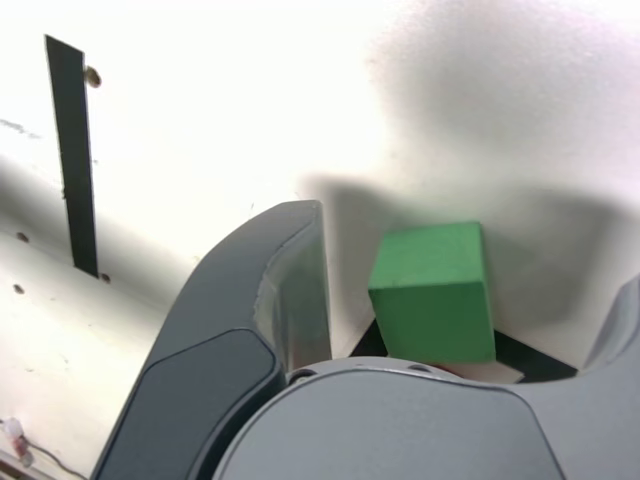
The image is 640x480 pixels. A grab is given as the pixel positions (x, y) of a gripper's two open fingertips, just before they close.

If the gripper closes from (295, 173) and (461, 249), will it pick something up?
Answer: No

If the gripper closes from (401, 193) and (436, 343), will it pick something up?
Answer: Yes

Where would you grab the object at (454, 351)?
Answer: [[365, 280], [519, 272]]

